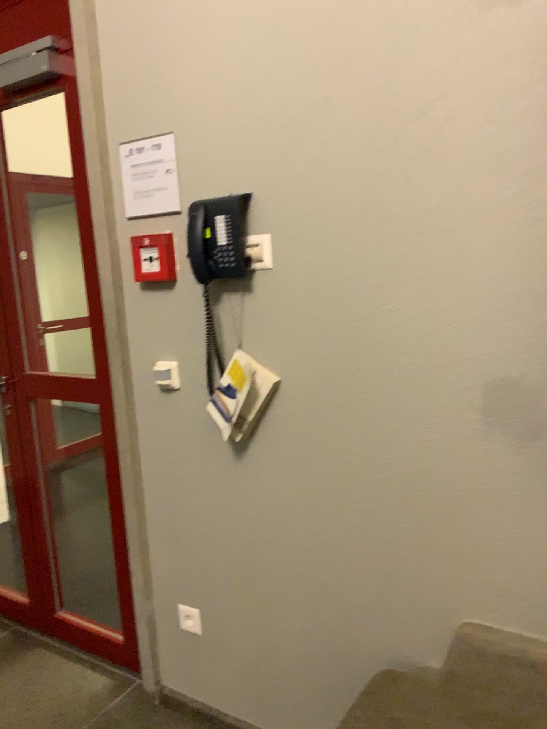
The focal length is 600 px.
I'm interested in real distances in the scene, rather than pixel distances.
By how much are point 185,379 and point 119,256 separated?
1.39 ft

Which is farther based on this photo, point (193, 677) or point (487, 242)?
point (193, 677)

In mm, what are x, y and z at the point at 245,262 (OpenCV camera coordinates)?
(-71, -247, 1573)

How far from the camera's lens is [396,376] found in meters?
1.41

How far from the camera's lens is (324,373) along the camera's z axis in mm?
1519

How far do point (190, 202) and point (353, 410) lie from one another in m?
0.71

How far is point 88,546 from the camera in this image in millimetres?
2375

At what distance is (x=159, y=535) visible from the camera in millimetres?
1950

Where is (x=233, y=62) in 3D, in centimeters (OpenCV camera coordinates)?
(-10, -74, 152)

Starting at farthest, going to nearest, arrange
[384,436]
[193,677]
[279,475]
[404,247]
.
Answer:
[193,677] > [279,475] > [384,436] > [404,247]

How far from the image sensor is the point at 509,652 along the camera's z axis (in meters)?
1.33

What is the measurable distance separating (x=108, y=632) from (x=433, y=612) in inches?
54.7

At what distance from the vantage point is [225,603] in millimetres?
1842

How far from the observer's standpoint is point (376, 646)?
1.57 metres

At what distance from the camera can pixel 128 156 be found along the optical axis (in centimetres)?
176

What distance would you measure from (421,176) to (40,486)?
189 cm

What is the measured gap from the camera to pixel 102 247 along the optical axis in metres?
1.85

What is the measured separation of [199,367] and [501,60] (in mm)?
1057

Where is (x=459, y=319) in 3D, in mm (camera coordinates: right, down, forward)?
(405, -82, 1312)

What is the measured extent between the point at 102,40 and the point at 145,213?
1.68ft

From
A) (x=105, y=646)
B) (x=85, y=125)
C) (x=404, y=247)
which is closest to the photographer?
(x=404, y=247)

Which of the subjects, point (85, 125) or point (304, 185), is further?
point (85, 125)
